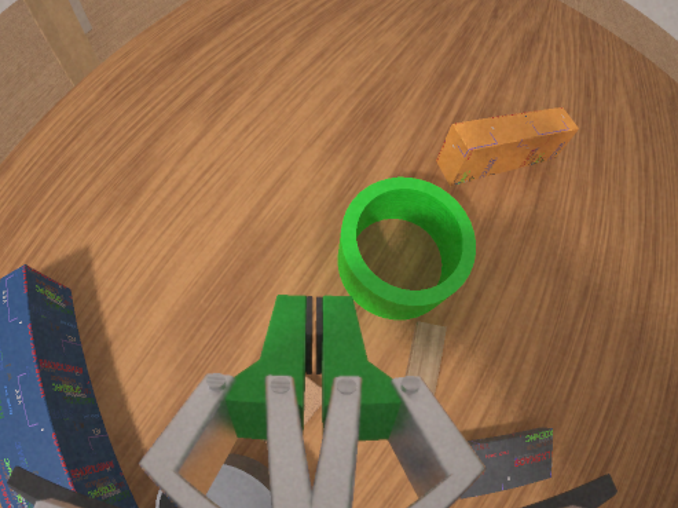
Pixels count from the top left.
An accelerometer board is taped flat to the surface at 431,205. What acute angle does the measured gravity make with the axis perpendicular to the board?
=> 90°
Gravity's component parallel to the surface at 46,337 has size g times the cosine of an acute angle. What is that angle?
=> 0°
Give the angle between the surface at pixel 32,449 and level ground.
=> 0°
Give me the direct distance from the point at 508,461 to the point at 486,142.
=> 250 millimetres
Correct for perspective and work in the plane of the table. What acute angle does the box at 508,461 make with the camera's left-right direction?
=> 1°
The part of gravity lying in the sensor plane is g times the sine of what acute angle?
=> 22°
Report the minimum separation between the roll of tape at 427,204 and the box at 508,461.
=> 102 millimetres
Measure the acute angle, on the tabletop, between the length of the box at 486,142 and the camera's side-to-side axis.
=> 18°
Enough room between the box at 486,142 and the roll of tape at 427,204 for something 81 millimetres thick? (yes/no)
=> no
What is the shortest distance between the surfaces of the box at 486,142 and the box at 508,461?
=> 218 millimetres
